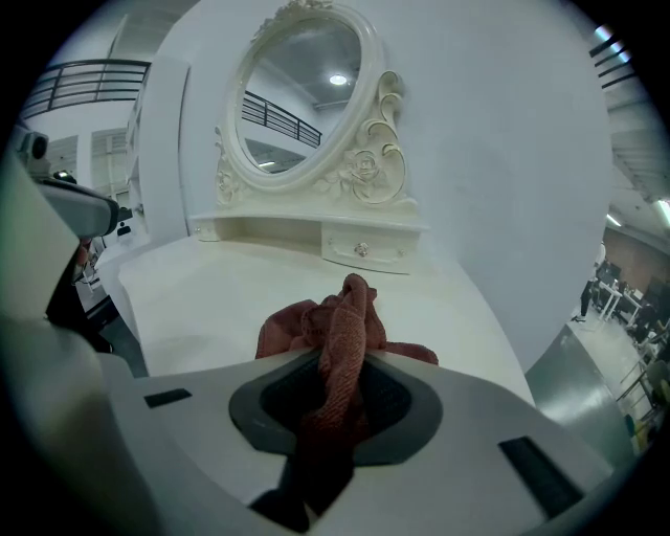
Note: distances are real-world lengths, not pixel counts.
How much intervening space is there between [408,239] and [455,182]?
0.674ft

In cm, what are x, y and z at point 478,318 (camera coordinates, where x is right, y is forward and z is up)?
(19.0, 16.5, -6.7)

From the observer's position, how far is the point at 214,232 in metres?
0.428

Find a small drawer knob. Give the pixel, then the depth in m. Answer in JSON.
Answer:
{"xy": [361, 248], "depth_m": 0.251}

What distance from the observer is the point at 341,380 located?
0.229ft

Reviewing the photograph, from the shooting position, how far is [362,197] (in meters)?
0.338

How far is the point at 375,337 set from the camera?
0.336 feet

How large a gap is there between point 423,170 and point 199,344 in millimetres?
479

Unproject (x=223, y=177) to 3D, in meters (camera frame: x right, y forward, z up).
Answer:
(-0.412, 0.452, 0.333)

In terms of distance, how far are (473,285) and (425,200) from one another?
8.19 inches

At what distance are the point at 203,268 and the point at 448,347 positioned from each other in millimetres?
435

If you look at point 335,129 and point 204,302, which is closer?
point 204,302

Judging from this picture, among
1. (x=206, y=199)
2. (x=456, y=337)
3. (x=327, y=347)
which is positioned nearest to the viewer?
(x=327, y=347)

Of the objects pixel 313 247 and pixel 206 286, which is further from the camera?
pixel 313 247

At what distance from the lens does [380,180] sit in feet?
0.999

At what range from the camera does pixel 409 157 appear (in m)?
0.292

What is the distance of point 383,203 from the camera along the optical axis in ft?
1.063

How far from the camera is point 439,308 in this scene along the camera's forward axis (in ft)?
0.622
